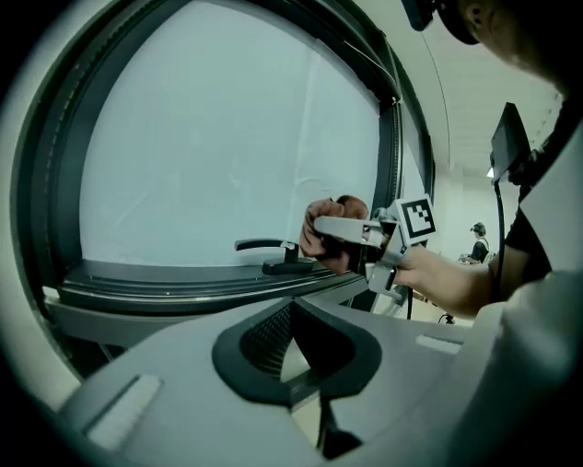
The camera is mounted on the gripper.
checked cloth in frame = Nope
handle position in the image = (265, 243)
cloth (x, y) = (324, 244)
